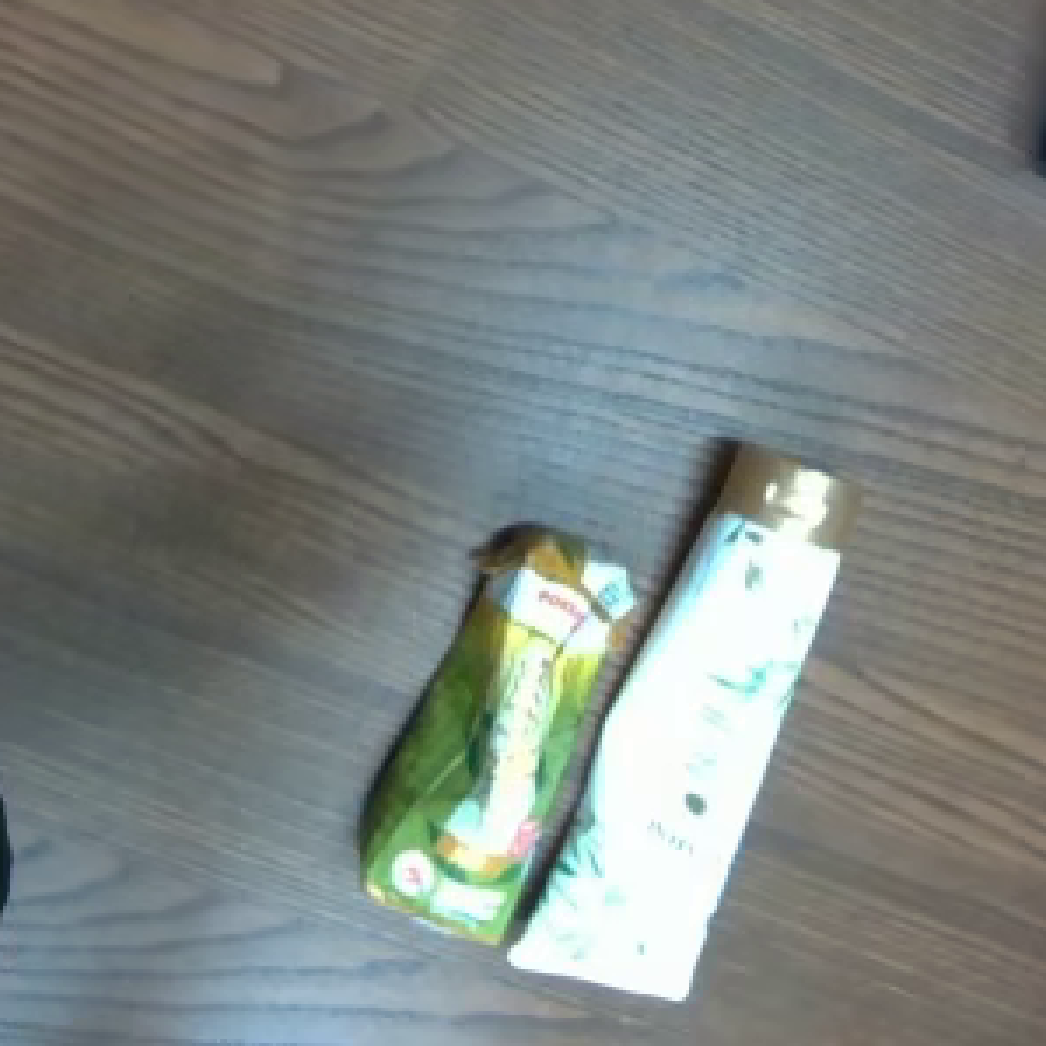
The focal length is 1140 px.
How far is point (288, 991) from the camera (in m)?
0.414
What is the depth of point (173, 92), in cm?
39.6
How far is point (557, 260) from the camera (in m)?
0.423
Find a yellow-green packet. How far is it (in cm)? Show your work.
Pixel: (474, 778)
Edge pixels: (419, 914), (565, 536)
Size in the image = √((565 − 419)² + (914 − 536)²) = 405 px
True size ≈ 13.7 cm
Depth = focal length × true size ÷ size in the image = 1140 × 13.7 ÷ 405 = 38.6 cm
